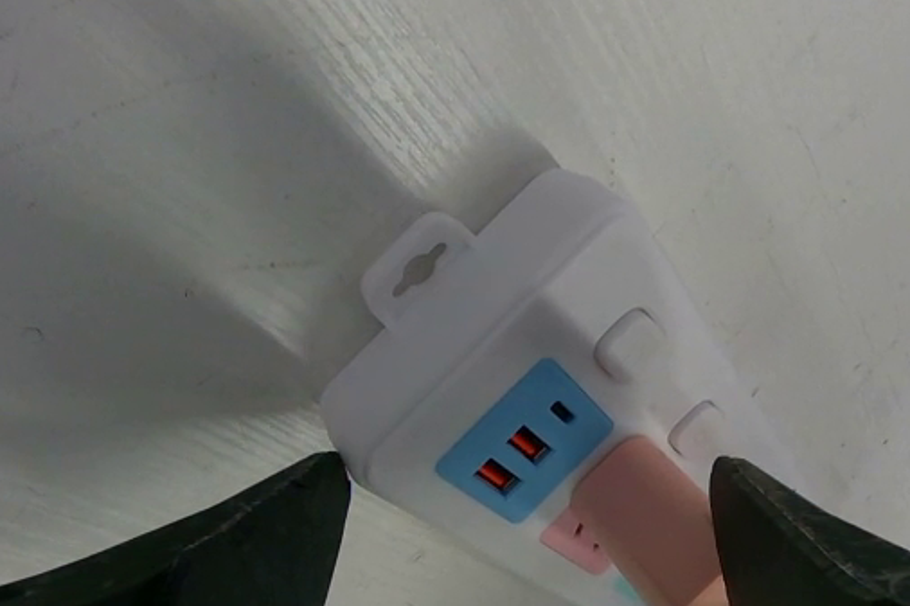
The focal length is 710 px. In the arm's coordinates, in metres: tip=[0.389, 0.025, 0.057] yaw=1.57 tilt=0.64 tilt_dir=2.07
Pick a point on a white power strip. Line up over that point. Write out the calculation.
White power strip: pixel (551, 328)
Where the gripper would land: (514, 460)
Offset right in the image ≈ 0.009 m
Offset up in the image ≈ 0.030 m
Image right, in the arm's axes = (cos(yaw), sin(yaw)) = (cos(1.57), sin(1.57)) = (0.001, 1.000)
Image up, in the arm's axes = (-sin(yaw), cos(yaw)) = (-1.000, 0.001)
Move = offset right × image right + offset up × image up = 0.009 × (0.001, 1.000) + 0.030 × (-1.000, 0.001) = (-0.030, 0.009) m
Goal = tip + move = (0.389, 0.025) + (-0.030, 0.009) = (0.359, 0.034) m
Distance to move = √((-0.030)² + 0.009²) = 0.031 m
Lined up before the move (within 0.02 m)? 0.031 ≥ 0.02, so no
